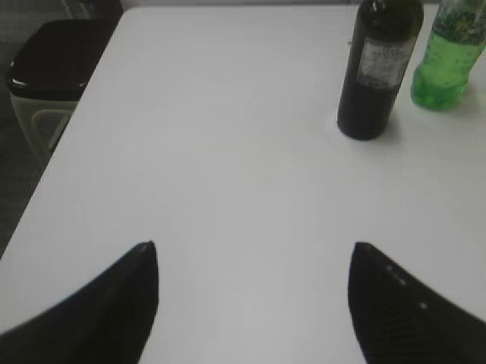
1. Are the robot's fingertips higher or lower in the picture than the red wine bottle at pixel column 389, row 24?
lower
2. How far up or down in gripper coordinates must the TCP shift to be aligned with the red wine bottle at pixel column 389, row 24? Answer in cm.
7.7 centimetres up
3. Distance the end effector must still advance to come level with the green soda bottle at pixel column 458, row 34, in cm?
roughly 31.3 centimetres
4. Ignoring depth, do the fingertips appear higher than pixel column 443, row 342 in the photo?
yes
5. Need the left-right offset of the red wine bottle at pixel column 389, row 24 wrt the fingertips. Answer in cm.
12.5 centimetres right
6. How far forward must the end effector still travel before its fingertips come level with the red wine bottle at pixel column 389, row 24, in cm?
roughly 26.3 centimetres
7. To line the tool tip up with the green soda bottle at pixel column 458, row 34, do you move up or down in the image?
up
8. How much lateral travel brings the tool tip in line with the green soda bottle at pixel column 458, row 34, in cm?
21.5 centimetres right
